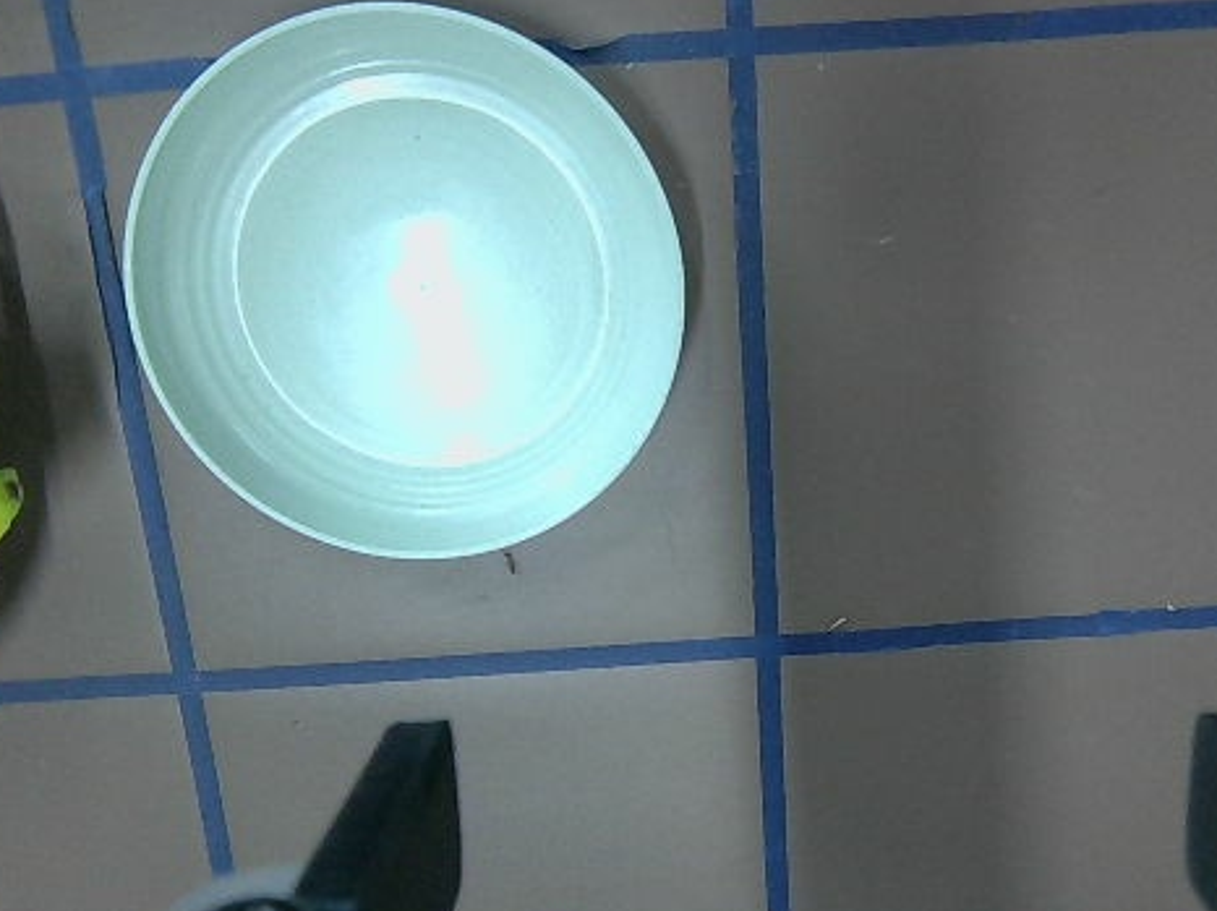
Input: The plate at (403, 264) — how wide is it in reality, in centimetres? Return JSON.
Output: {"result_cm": 19.6}
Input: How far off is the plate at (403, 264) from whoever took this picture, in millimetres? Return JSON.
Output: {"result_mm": 448}
